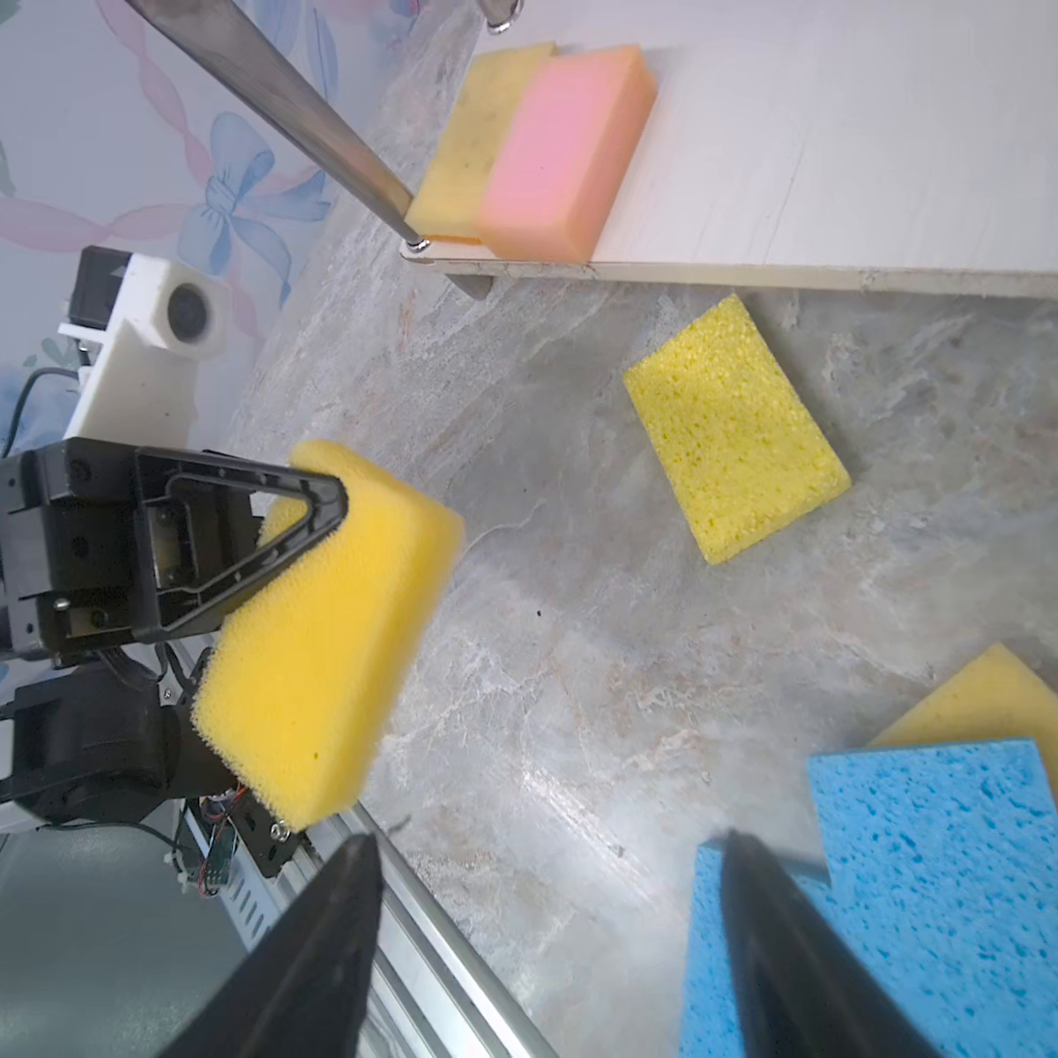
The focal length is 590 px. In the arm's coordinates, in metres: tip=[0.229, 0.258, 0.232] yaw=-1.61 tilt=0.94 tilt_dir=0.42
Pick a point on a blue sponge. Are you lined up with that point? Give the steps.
Blue sponge: at (938, 870)
Spot straight below the gripper: (787, 791)
Error right in the image ≈ 0.055 m
Error up in the image ≈ -0.022 m
Image right, in the arm's axes = (cos(yaw), sin(yaw)) = (cos(-1.61), sin(-1.61)) = (-0.039, -0.999)
Image up, in the arm's axes = (-sin(yaw), cos(yaw)) = (0.999, -0.039)
Move = error right × image right + error up × image up = 0.055 × (-0.039, -0.999) + (-0.022) × (0.999, -0.039) = (-0.024, -0.054) m
New position = tip + move = (0.229, 0.258) + (-0.024, -0.054) = (0.205, 0.204) m
Length of the move = √((-0.024)² + (-0.054)²) = 0.059 m
Lined up (within 0.02 m)? 0.059 ≥ 0.02, so no
